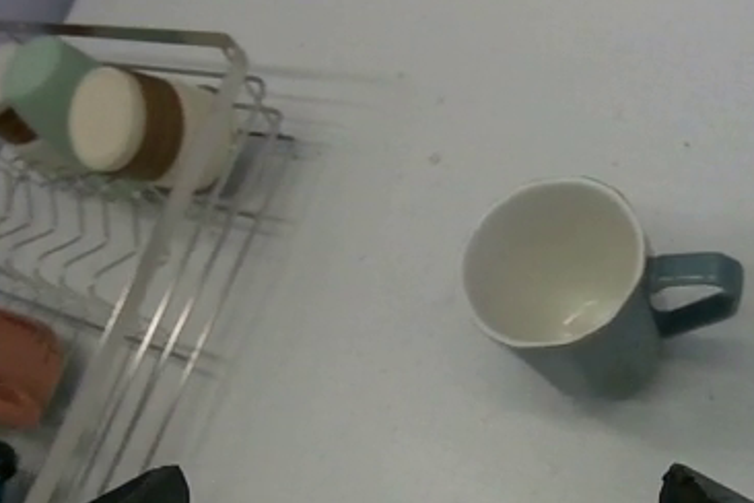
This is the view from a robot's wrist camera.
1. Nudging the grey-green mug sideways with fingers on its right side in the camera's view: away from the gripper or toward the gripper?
toward the gripper
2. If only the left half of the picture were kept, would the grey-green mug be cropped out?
yes
